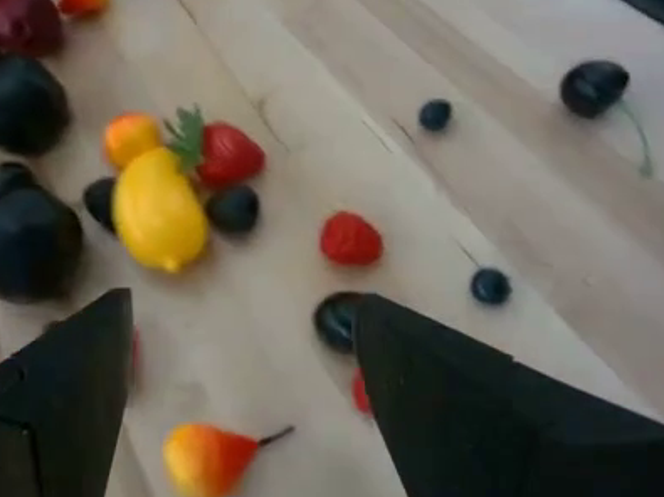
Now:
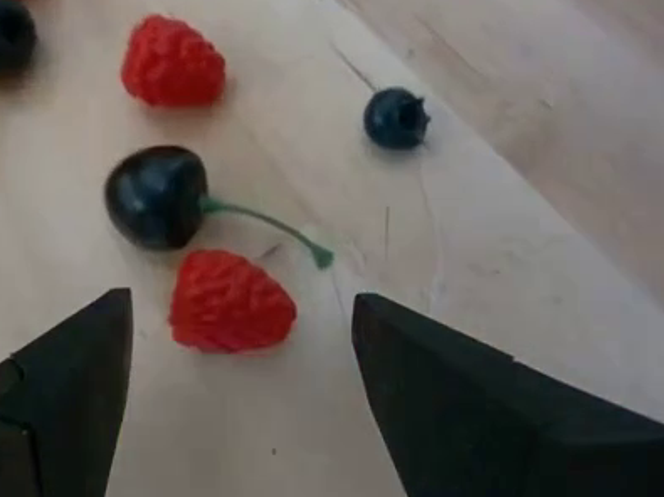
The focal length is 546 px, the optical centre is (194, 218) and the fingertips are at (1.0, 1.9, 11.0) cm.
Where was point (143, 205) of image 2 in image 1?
[339, 328]
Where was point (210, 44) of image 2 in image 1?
[375, 230]
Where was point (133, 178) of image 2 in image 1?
[333, 311]
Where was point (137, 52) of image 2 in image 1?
[333, 234]
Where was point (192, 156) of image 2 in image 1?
[367, 301]
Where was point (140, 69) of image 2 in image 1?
[335, 245]
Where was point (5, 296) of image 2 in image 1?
[242, 371]
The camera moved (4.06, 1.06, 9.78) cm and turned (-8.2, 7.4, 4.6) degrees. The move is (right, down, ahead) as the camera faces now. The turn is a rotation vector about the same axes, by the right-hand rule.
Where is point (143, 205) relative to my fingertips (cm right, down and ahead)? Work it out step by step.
In image 1: (339, 328)
Lens distortion: small
With the camera's turn undone = (339, 328) rotated by (8.2, -7.4, -4.6) degrees = (269, 238)
Disparity in x = 269 − 143 = 126 px
Pixels from centre = 269 − 194 = 75 px
Depth = (focal length × move right − pixels from centre × move ahead) ÷ disparity = (546 × 4.06 − 75 × 9.78) ÷ 126 = (2216.76 − 733.5) ÷ 126 = 1483.26 ÷ 126 = 11.8 cm
Right of the camera = (x − centre x) × depth ÷ focal length = (143 − 194) × 11.8 ÷ 546 = -1.1 cm
Down from the camera = (y − centre y) × depth ÷ focal length = (205 − 218) × 11.8 ÷ 546 = -0.3 cm
From the fingertips = (right, down, depth) − fingertips = (-1.1, -0.3, 11.8) − (1.0, 1.9, 11.0) = (-2.1, -2.2, 0.8) cm
If I closed now, would that point be between the fingertips? no
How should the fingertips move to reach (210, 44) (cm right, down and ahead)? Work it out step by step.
In image 1: (375, 230)
Lens distortion: small
With the camera's turn undone = (375, 230) rotated by (8.2, -7.4, -4.6) degrees = (298, 141)
Disparity in y = 141 − 44 = 97 px
Pixels from centre = 141 − 218 = -77 px
Depth = (focal length × move down − pixels from centre × move ahead) ÷ disparity = (546 × 1.06 − (-77) × 9.78) ÷ 97 = (578.76 − (-753.06)) ÷ 97 = 1331.82 ÷ 97 = 13.7 cm
Right of the camera = (x − centre x) × depth ÷ focal length = (210 − 194) × 13.7 ÷ 546 = 0.4 cm
Down from the camera = (y − centre y) × depth ÷ focal length = (44 − 218) × 13.7 ÷ 546 = -4.4 cm
From the fingertips = (right, down, depth) − fingertips = (0.4, -4.4, 13.7) − (1.0, 1.9, 11.0) = (-0.6, -6.3, 2.7) cm
If I closed now, would that point be between the fingertips? no
